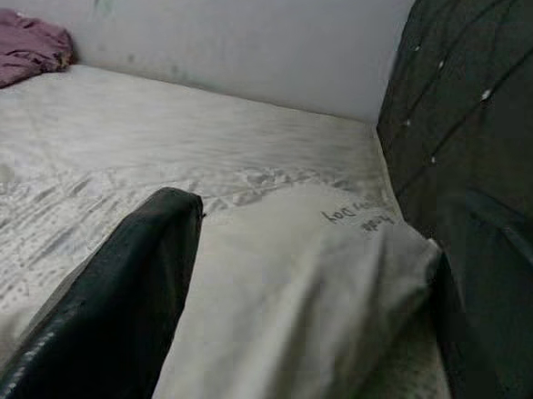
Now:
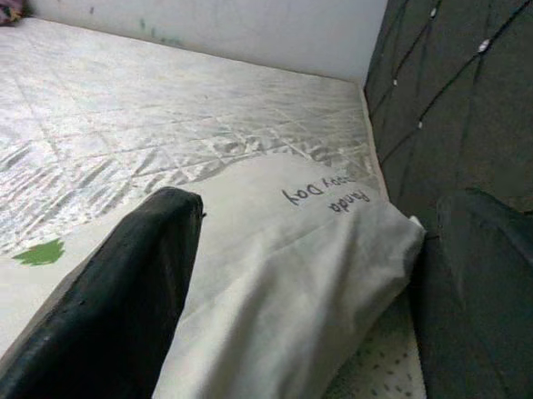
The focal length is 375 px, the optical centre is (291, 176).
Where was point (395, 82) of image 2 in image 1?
[407, 122]
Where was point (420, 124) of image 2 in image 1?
[433, 159]
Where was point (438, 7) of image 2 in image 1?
[446, 60]
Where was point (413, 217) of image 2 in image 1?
[430, 239]
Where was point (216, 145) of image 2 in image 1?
[248, 177]
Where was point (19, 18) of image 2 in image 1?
[68, 65]
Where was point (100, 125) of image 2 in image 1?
[147, 159]
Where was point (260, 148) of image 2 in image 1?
[287, 180]
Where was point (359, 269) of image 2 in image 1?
[389, 278]
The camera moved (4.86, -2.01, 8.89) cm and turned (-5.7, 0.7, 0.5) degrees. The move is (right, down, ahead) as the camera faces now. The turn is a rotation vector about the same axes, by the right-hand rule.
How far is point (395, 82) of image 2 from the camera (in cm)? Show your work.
Match in image 1: (407, 122)
Lens distortion: small
With the camera's turn undone = (407, 122) rotated by (5.7, -0.7, -0.5) degrees = (404, 82)
Shift in x = 404 - 395 = 9 px, too small to triangulate
Estimated depth ~ 87.0 cm
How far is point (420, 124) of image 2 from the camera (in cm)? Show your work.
Match in image 1: (433, 159)
Lens distortion: small
With the camera's turn undone = (433, 159) rotated by (5.7, -0.7, -0.5) degrees = (429, 120)
Shift in x = 429 - 420 = 9 px, too small to triangulate
Estimated depth ~ 63.1 cm
